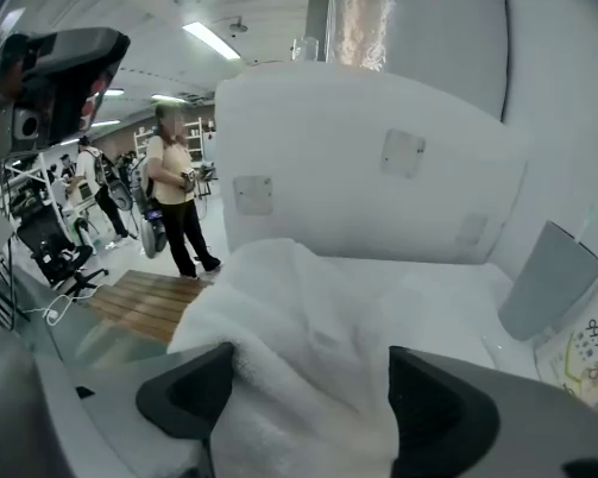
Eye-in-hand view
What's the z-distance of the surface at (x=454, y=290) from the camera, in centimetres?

17.4 centimetres

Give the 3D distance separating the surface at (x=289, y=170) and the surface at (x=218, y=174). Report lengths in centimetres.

10.4 centimetres

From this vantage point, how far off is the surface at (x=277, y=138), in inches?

8.6 inches

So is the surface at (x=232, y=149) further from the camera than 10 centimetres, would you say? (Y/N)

Y

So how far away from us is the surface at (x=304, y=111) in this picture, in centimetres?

20.0 centimetres

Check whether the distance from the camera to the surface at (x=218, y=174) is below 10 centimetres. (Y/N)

N

